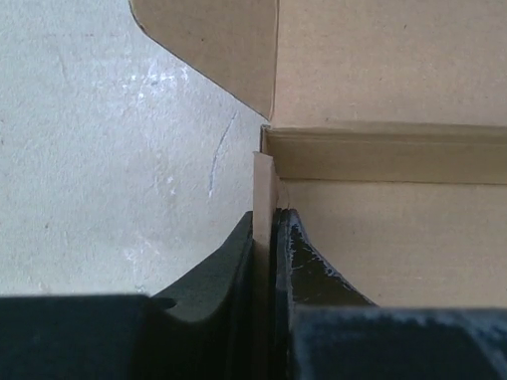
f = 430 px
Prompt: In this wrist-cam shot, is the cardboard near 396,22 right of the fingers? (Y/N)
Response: Y.

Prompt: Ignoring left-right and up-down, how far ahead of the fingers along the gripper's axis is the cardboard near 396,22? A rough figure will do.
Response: ~3 cm.

